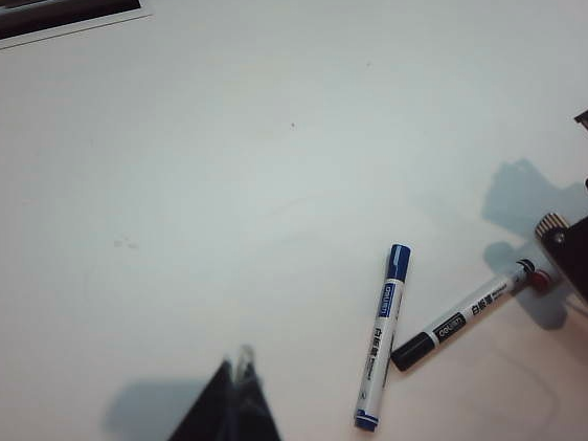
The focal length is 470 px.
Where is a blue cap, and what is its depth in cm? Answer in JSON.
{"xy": [400, 255], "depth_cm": 39.6}
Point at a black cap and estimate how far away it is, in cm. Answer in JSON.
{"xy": [421, 346], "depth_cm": 35.9}
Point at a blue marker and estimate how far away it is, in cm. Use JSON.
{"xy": [374, 378], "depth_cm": 34.8}
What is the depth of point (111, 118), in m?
0.472
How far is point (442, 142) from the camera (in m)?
0.469
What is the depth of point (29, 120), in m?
0.467
